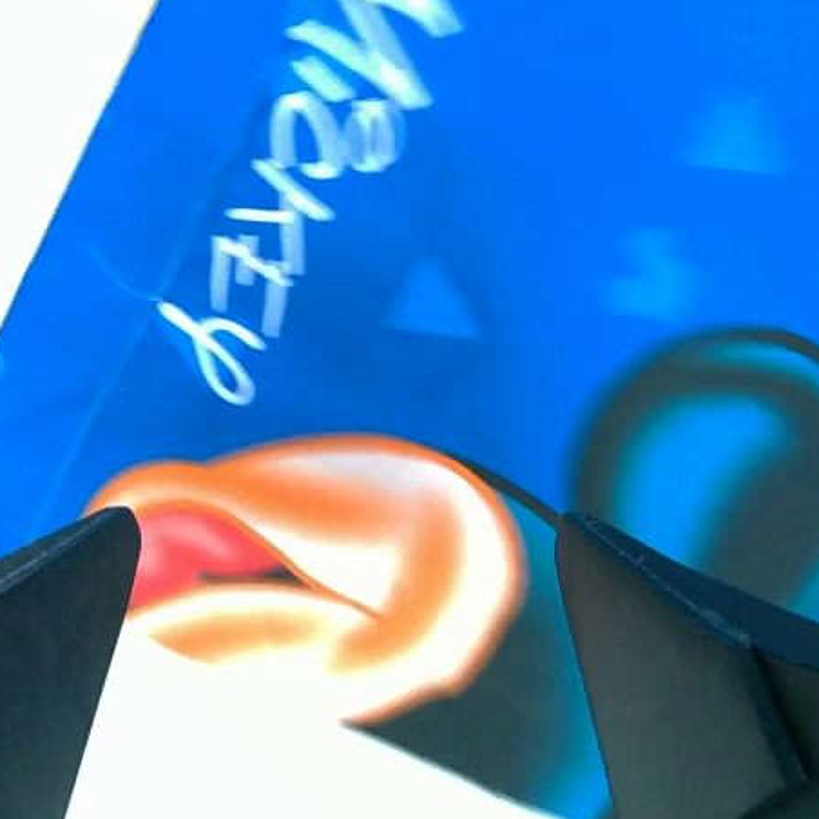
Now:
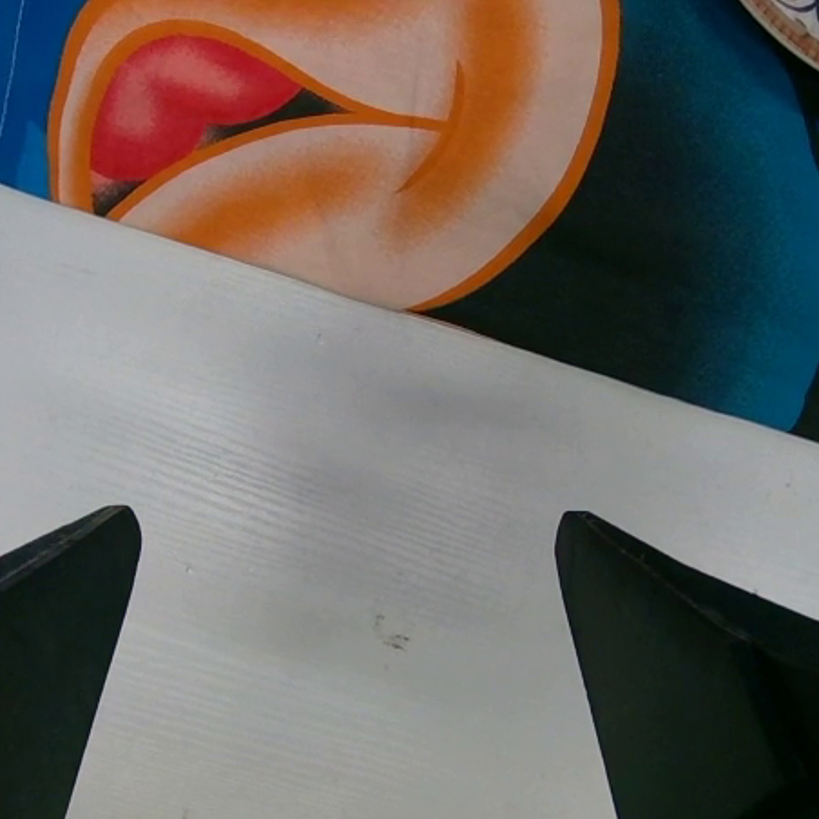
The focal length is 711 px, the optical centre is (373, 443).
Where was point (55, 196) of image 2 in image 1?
hidden
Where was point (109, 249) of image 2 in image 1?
hidden
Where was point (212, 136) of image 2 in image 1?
[202, 581]
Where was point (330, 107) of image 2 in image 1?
[300, 583]
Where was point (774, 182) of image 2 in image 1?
hidden
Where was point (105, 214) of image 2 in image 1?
hidden
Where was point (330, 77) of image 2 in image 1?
[304, 564]
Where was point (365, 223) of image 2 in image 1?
[309, 661]
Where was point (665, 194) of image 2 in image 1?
[530, 682]
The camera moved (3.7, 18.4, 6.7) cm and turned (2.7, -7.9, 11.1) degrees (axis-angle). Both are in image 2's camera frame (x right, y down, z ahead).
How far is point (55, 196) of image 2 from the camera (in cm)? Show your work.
Match in image 1: hidden, so can't triangulate
Depth ≈ 24.0 cm
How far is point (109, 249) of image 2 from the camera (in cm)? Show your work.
Match in image 1: hidden, so can't triangulate
Depth ≈ 24.4 cm
